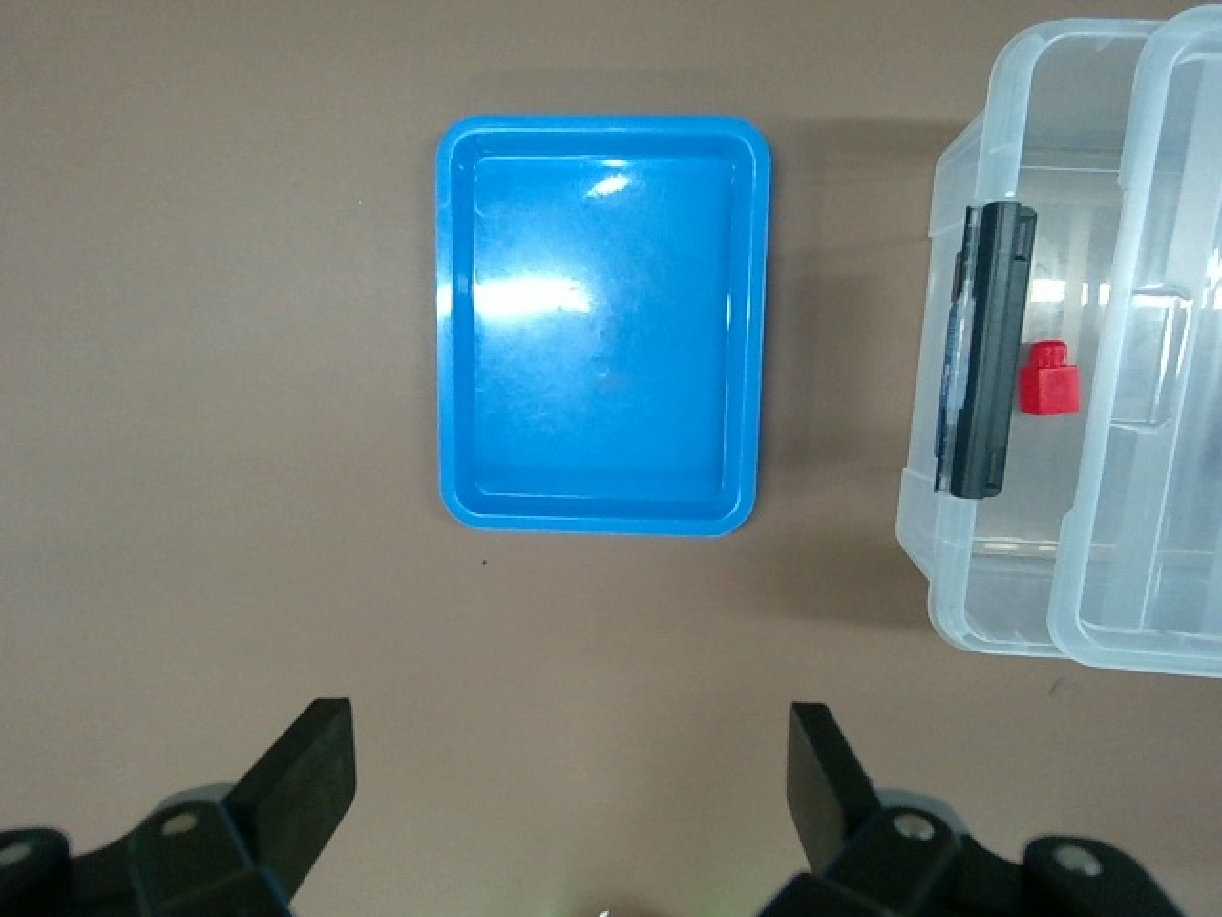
The blue tray measures 263 mm across.
